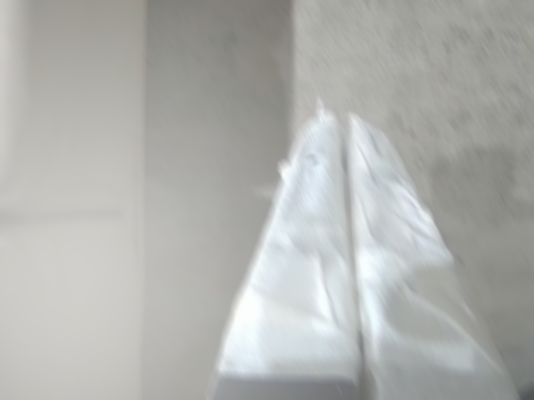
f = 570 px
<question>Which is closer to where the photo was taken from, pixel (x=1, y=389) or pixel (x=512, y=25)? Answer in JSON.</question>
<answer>{"answer": "pixel (x=1, y=389)"}</answer>
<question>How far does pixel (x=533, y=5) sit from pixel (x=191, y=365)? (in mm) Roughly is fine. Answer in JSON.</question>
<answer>{"answer_mm": 538}</answer>
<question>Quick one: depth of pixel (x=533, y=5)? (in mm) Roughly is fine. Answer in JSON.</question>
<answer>{"answer_mm": 606}</answer>
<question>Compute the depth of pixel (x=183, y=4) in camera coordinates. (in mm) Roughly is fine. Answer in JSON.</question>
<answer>{"answer_mm": 617}</answer>
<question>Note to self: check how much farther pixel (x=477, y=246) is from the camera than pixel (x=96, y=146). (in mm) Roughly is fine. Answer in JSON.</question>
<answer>{"answer_mm": 276}</answer>
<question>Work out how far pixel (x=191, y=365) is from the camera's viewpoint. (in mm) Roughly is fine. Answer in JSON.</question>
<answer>{"answer_mm": 610}</answer>
